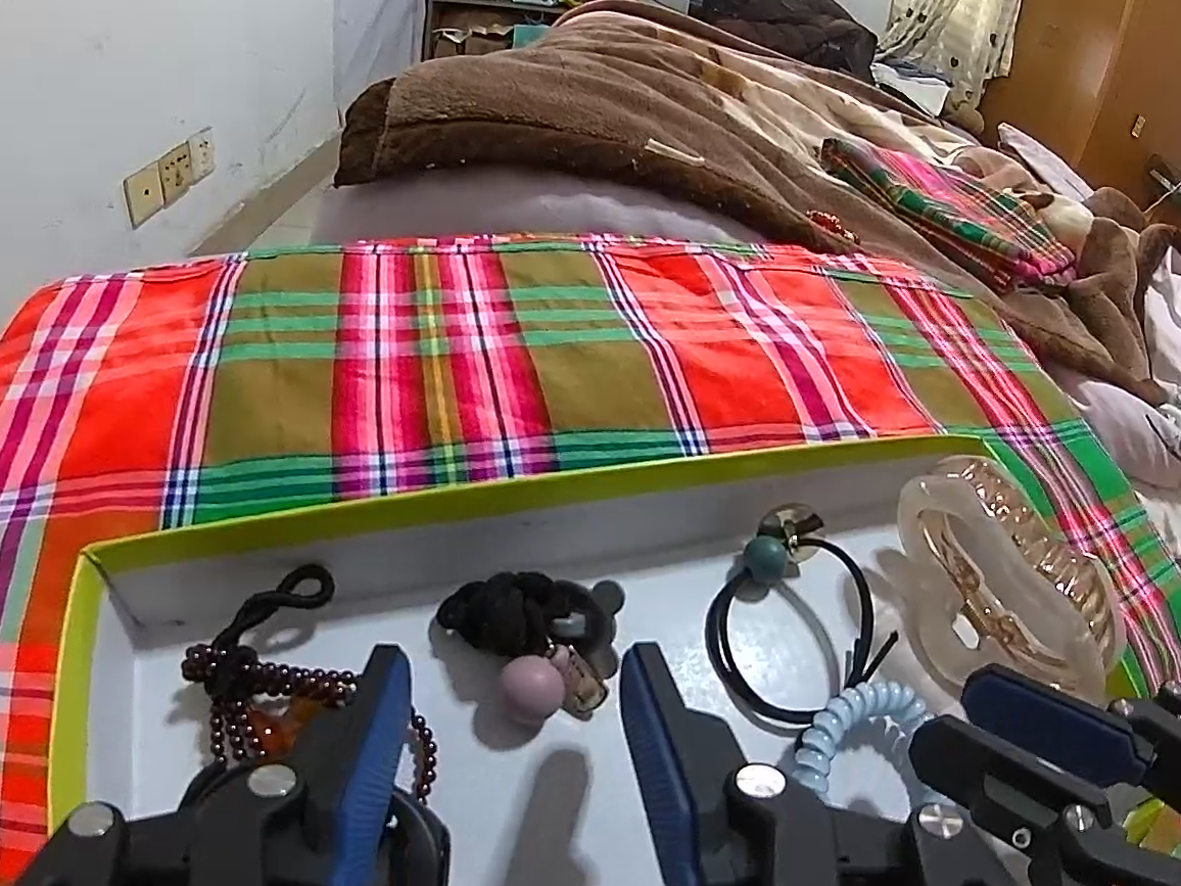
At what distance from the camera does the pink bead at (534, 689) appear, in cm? 13.2 cm or so.
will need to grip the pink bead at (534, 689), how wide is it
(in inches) Around 0.5 in across.
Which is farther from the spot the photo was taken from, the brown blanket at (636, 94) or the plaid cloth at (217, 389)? The brown blanket, it's more distant.
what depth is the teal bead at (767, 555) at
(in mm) It's 163 mm away.
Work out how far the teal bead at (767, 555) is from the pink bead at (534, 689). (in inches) I get 3.0 in.
